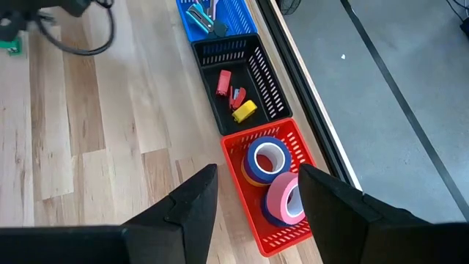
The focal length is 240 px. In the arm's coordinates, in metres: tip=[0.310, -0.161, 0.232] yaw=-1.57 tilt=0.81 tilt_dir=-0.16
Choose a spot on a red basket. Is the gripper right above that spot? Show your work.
Red basket: at (282, 235)
Where the gripper would land: (215, 218)
Gap right in the picture ≈ 0.088 m
Gap up in the picture ≈ -0.020 m
Picture right, in the arm's axes = (cos(yaw), sin(yaw)) = (cos(-1.57), sin(-1.57)) = (0.001, -1.000)
Picture up, in the arm's axes = (-sin(yaw), cos(yaw)) = (1.000, 0.001)
Move = gap right * picture right + gap up * picture up = 0.088 * (0.001, -1.000) + (-0.020) * (1.000, 0.001) = (-0.020, -0.088) m
Target = tip + move = (0.310, -0.161) + (-0.020, -0.088) = (0.290, -0.249) m
Distance to move = sqrt((-0.020)^2 + (-0.088)^2) = 0.090 m
Lined up (within 0.02 m)? 0.090 >= 0.02, so no
